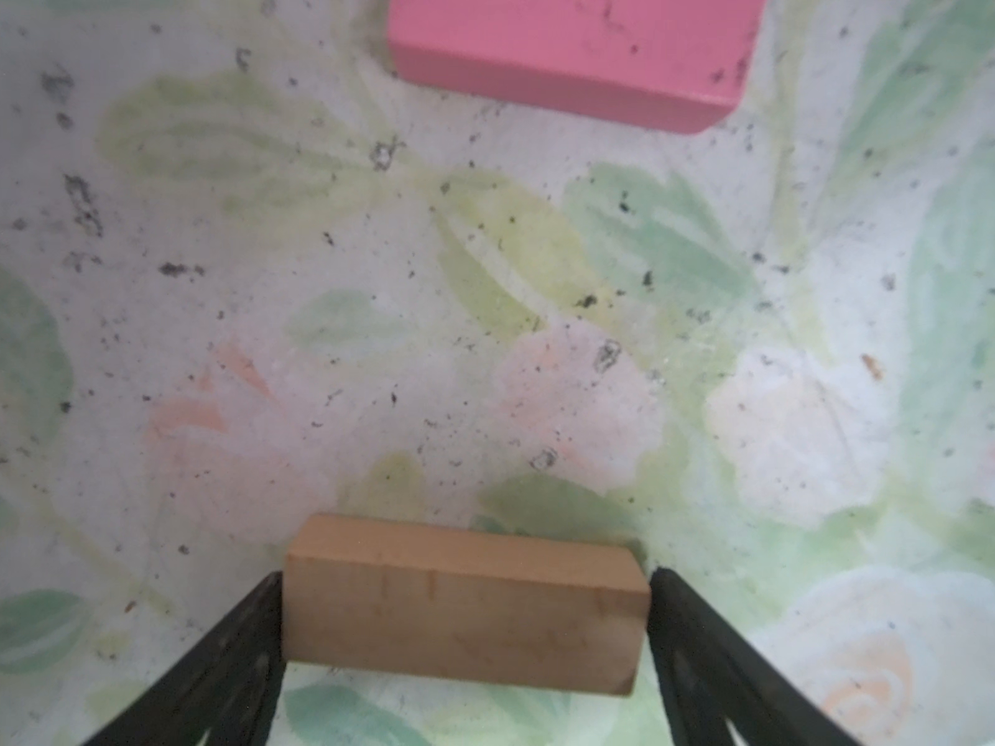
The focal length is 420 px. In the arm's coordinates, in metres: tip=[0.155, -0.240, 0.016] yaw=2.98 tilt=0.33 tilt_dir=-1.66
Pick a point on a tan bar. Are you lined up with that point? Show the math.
Tan bar: pixel (466, 613)
Spot straight below the gripper: (469, 602)
Error right in the picture: about 0.000 m
Error up in the picture: about 0.003 m
Picture right, in the arm's axes = (cos(yaw), sin(yaw)) = (cos(2.98), sin(2.98)) = (-0.987, 0.161)
Picture up, in the arm's axes = (-sin(yaw), cos(yaw)) = (-0.161, -0.987)
Move = error right * picture right + error up * picture up = 0.000 * (-0.987, 0.161) + 0.003 * (-0.161, -0.987) = (0.000, -0.003) m
Goal = tip + move = (0.155, -0.240) + (0.000, -0.003) = (0.155, -0.243) m
Distance to move = sqrt(0.000^2 + (-0.003)^2) = 0.003 m
Lined up (within 0.02 m)? 0.003 < 0.02, so yes
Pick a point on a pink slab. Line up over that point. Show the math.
Pink slab: pixel (576, 58)
Spot straight below the gripper: (469, 602)
Error right in the picture: about 0.018 m
Error up in the picture: about 0.099 m
Picture right, in the arm's axes = (cos(yaw), sin(yaw)) = (cos(2.98), sin(2.98)) = (-0.987, 0.161)
Picture up, in the arm's axes = (-sin(yaw), cos(yaw)) = (-0.161, -0.987)
Move = error right * picture right + error up * picture up = 0.018 * (-0.987, 0.161) + 0.099 * (-0.161, -0.987) = (-0.034, -0.095) m
Goal = tip + move = (0.155, -0.240) + (-0.034, -0.095) = (0.121, -0.335) m
Distance to move = sqrt((-0.034)^2 + (-0.095)^2) = 0.101 m
Lined up before moving (within 0.02 m)? 0.101 >= 0.02, so no
